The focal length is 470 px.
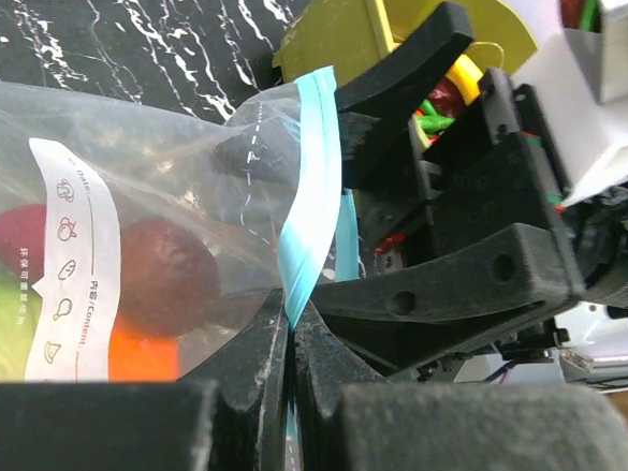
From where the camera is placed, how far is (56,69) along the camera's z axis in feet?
1.20

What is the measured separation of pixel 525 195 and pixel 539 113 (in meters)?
0.04

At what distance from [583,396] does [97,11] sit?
0.47 meters

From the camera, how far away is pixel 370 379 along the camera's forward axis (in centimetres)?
8.0

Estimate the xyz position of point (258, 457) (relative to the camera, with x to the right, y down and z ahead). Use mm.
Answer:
(-7, 27, 55)

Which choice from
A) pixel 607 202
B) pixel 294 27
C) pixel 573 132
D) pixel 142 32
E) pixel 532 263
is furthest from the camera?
pixel 294 27

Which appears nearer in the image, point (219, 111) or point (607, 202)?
point (607, 202)

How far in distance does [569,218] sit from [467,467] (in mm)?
175

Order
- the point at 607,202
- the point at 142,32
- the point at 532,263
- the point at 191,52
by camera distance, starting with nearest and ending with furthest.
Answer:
the point at 532,263
the point at 607,202
the point at 142,32
the point at 191,52

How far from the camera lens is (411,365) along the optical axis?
16.8 centimetres

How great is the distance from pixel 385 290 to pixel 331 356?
6.5cm

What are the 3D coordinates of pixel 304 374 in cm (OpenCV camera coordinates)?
(-0.2, 2.4, 8.0)

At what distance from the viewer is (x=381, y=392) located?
3.4cm

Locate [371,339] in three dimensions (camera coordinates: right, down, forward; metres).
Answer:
(0.021, 0.038, 0.168)

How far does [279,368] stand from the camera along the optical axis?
0.274 ft

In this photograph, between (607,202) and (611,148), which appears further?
(607,202)

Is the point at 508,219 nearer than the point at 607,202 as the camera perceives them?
Yes

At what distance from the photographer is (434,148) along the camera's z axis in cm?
20.3

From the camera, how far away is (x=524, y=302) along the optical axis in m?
0.12

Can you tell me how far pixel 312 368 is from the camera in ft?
0.27

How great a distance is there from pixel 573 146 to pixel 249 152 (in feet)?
0.41

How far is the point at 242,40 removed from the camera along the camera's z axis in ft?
1.70

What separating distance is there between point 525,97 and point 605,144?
4.1 centimetres
